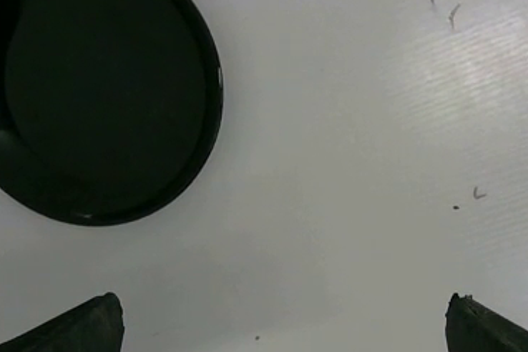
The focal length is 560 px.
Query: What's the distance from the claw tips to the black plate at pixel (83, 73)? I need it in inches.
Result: about 8.8 inches
